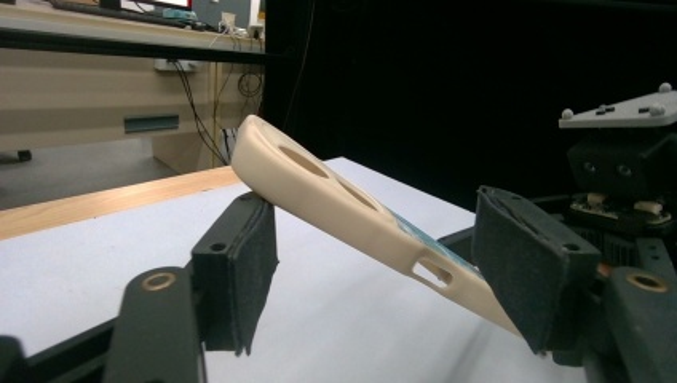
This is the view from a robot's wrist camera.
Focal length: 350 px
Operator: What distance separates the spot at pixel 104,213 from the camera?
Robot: 39.1 centimetres.
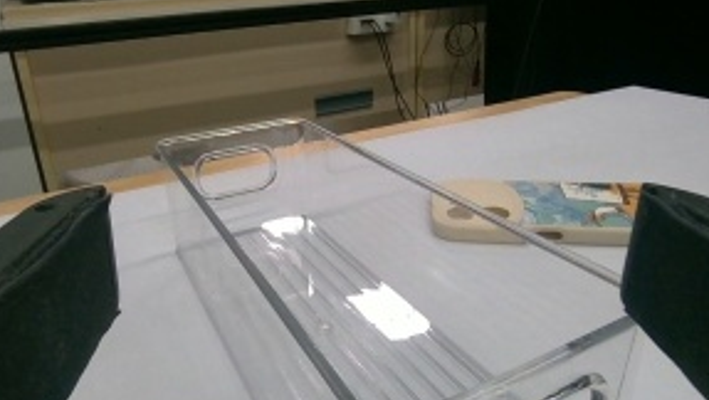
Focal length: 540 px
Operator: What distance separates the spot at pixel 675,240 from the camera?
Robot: 8.6 centimetres.
